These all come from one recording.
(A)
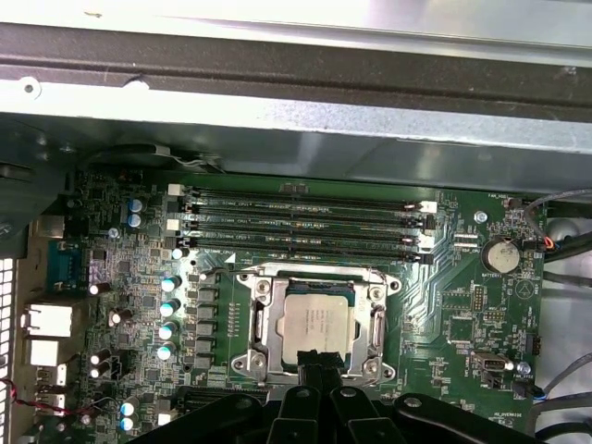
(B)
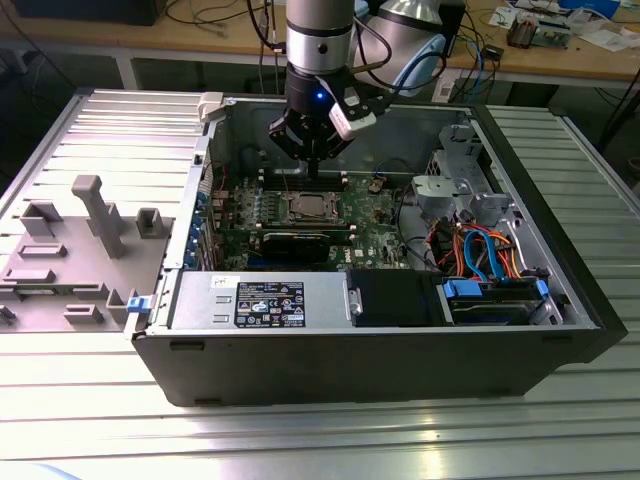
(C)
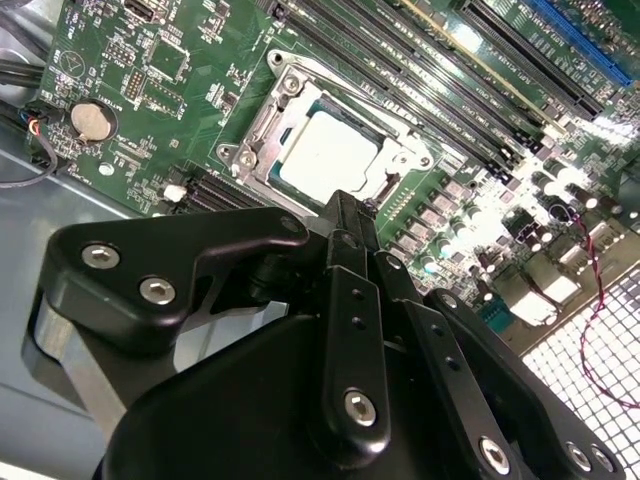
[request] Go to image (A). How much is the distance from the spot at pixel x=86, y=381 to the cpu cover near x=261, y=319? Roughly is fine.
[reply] 0.12 metres
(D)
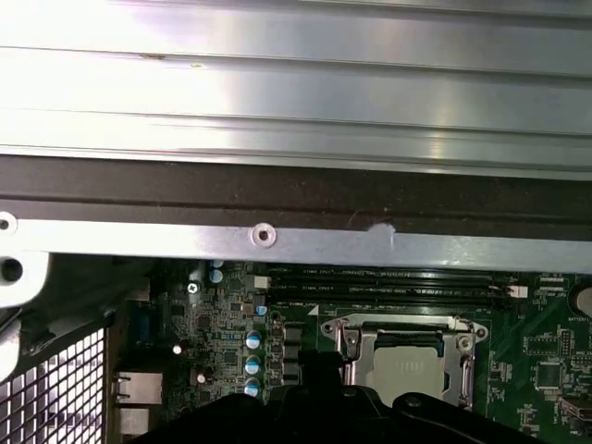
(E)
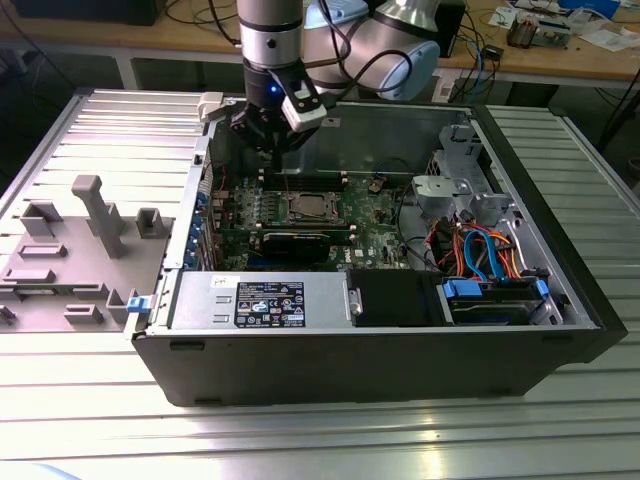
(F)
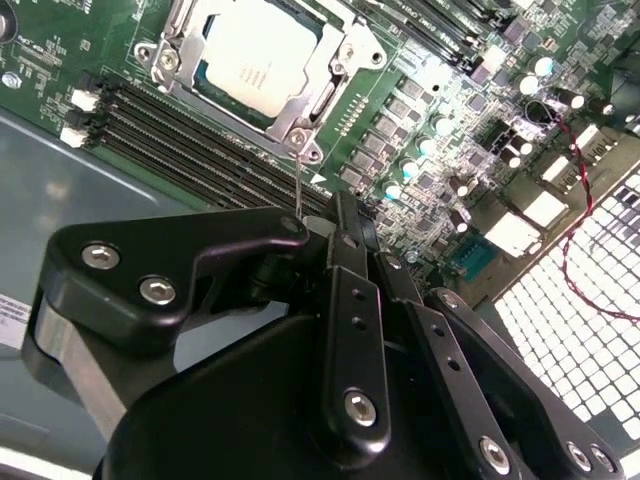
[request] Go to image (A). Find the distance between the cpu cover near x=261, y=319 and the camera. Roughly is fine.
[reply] 0.22 metres
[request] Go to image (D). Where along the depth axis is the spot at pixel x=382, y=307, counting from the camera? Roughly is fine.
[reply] 0.22 metres
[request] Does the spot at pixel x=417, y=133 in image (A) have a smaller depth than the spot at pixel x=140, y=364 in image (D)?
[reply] yes
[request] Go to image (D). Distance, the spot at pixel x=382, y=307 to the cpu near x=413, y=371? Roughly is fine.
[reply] 0.04 metres
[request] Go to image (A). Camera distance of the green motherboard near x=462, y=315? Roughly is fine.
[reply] 0.23 metres
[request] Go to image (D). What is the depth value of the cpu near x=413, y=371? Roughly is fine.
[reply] 0.21 metres
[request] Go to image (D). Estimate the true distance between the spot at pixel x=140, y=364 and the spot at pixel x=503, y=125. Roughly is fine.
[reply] 0.26 metres
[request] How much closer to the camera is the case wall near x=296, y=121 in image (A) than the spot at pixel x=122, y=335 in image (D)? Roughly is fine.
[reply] 0.12 metres
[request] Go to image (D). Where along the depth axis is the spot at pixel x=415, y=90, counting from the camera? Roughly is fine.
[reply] 0.23 metres
